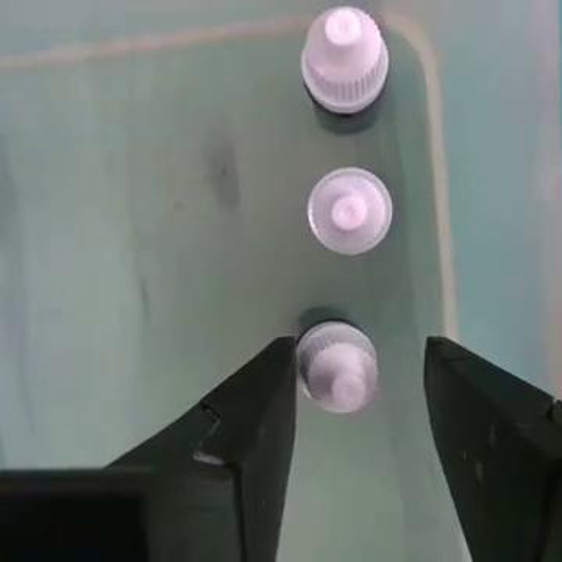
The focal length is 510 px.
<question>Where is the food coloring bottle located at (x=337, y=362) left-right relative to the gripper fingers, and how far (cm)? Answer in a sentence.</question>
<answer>The side offset from the fingertips to the food coloring bottle located at (x=337, y=362) works out to 0.7 cm to the left.</answer>
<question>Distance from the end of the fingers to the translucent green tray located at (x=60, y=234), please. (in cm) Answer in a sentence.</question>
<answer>The separation between the fingertips and the translucent green tray located at (x=60, y=234) measures 9.8 cm.</answer>
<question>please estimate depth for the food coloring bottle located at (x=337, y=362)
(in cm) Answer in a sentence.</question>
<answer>From the lens, the food coloring bottle located at (x=337, y=362) is about 10.8 cm away.</answer>
